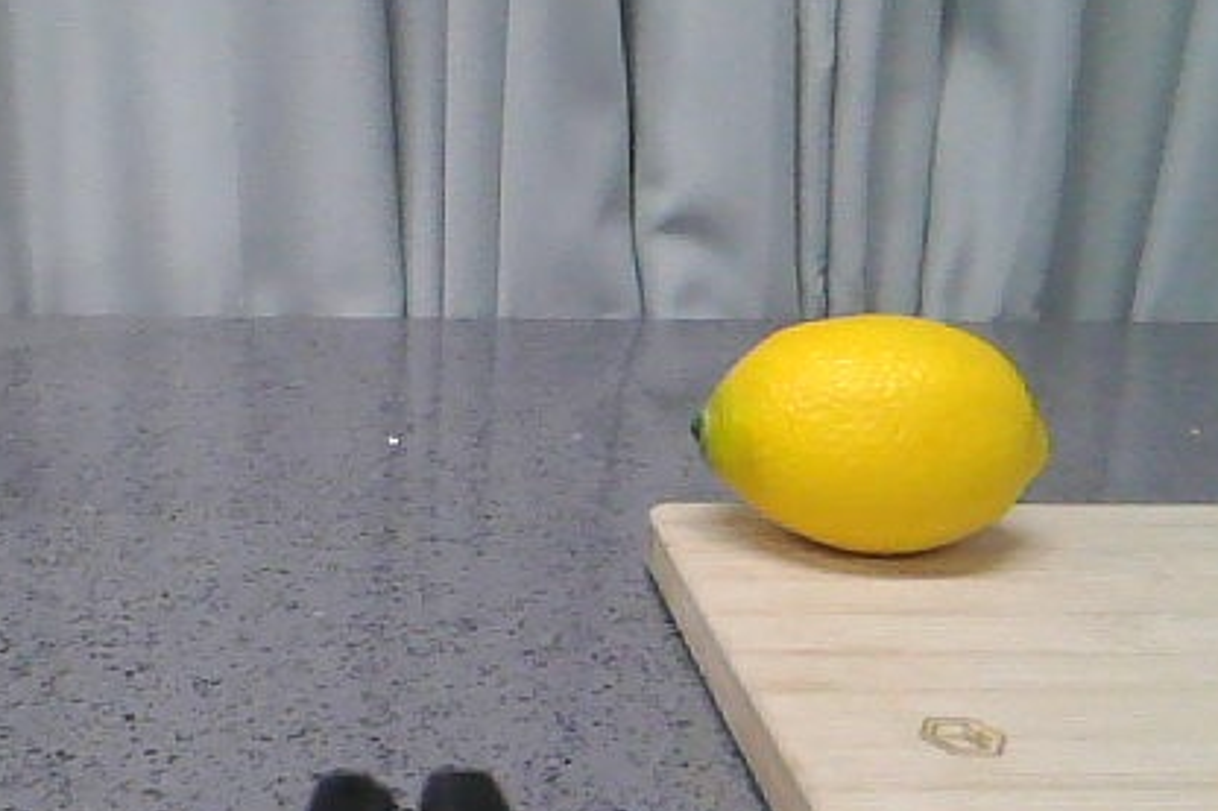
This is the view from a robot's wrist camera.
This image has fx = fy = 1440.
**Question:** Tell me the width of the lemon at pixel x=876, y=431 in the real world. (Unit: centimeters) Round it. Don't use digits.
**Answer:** six centimetres

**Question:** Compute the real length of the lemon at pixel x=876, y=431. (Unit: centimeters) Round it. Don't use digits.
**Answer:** nine centimetres

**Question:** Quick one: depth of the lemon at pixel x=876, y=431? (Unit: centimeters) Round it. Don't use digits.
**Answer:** thirty-seven centimetres

